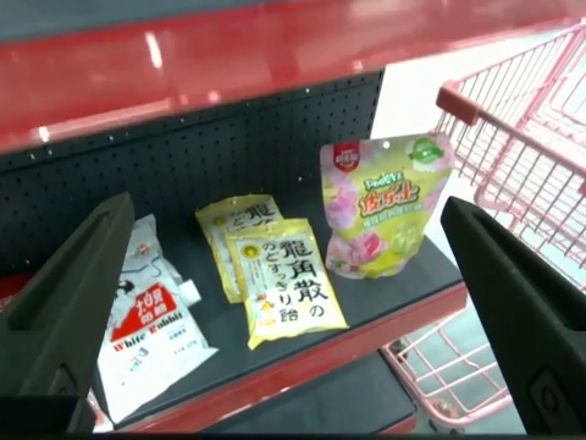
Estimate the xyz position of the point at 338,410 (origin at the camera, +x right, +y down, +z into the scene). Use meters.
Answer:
(0.094, 0.394, 0.829)

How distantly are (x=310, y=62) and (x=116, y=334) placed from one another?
0.39 metres

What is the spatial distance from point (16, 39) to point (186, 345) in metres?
0.39

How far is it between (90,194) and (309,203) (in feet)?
1.11

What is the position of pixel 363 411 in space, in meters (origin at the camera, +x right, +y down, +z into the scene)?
(0.144, 0.396, 0.833)

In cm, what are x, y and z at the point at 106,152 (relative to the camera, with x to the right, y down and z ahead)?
(-24.9, -9.0, 51.9)

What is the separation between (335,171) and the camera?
0.49 meters

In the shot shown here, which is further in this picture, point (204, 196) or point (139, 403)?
point (204, 196)

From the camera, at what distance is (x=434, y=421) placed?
0.85 meters

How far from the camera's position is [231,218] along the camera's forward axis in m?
0.63

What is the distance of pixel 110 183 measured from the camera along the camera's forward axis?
54.8 centimetres

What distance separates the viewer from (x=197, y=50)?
18.6cm

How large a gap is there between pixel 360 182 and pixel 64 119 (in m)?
0.38

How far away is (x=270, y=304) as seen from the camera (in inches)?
20.21

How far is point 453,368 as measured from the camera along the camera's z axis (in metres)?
1.03

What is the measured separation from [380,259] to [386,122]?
280 millimetres

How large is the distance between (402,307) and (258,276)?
20.3cm

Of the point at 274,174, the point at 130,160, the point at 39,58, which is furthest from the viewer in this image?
the point at 274,174

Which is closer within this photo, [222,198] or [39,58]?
[39,58]

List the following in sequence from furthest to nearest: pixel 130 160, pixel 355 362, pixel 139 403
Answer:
pixel 355 362, pixel 130 160, pixel 139 403

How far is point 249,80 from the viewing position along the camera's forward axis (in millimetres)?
200

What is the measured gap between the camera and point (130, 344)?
0.45 meters

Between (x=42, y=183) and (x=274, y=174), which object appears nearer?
(x=42, y=183)
